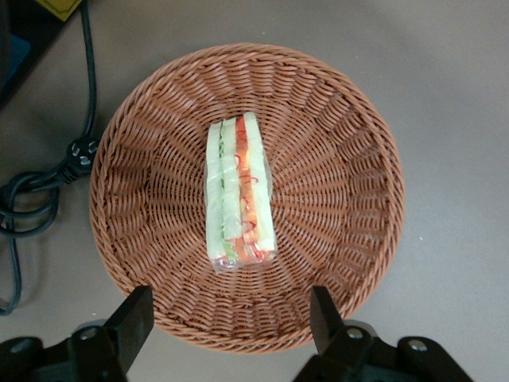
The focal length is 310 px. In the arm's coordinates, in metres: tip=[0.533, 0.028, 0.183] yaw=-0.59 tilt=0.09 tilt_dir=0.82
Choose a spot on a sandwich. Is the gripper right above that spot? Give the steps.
Sandwich: at (240, 192)
Spot straight below the gripper: (237, 264)
Gap right in the picture ≈ 0.002 m
Gap up in the picture ≈ 0.048 m
Picture right, in the arm's axes = (cos(yaw), sin(yaw)) = (cos(-0.59), sin(-0.59)) = (0.831, -0.556)
Picture up, in the arm's axes = (-sin(yaw), cos(yaw)) = (0.556, 0.831)
Move = gap right × picture right + gap up × picture up = 0.002 × (0.831, -0.556) + 0.048 × (0.556, 0.831) = (0.028, 0.039) m
Target = tip + move = (0.533, 0.028) + (0.028, 0.039) = (0.561, 0.067) m
Length of the move = √(0.028² + 0.039²) = 0.048 m
Lined up (within 0.02 m)? 0.048 ≥ 0.02, so no
